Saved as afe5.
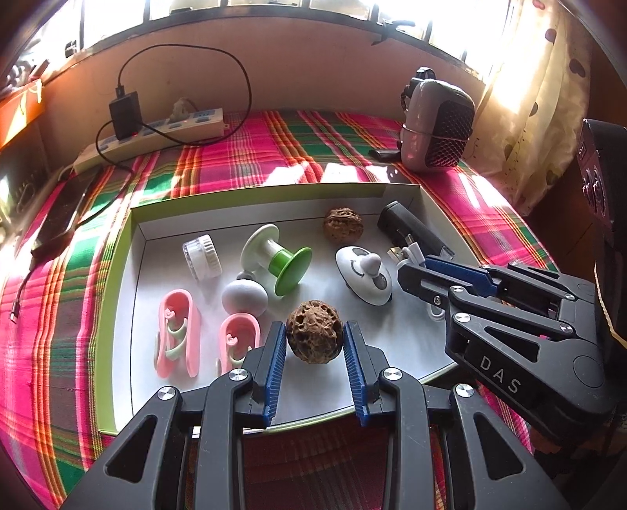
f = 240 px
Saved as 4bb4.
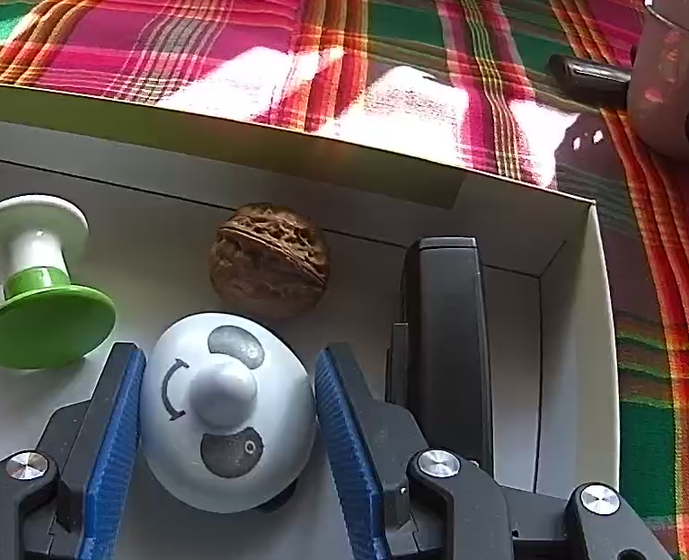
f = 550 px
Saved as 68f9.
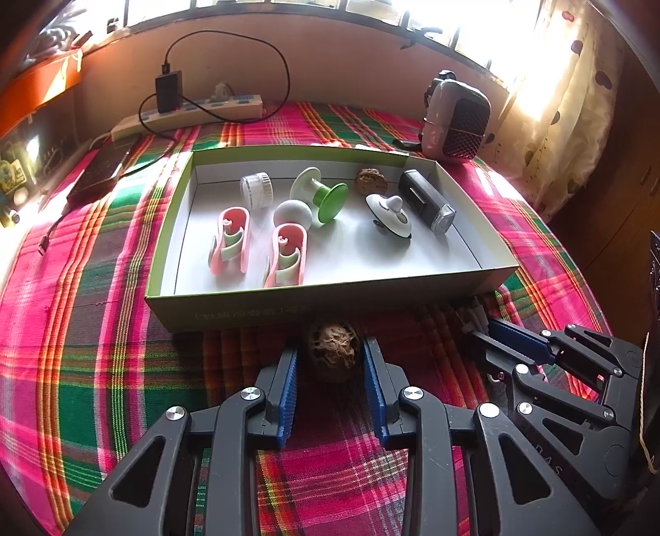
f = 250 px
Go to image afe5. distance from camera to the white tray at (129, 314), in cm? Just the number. 11.9
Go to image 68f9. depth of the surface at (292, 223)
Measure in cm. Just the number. 15.8
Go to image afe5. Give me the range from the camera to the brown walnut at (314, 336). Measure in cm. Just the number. 10.7
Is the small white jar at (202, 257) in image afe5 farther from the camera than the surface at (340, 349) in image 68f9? yes
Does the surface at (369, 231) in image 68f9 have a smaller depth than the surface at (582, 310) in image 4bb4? no
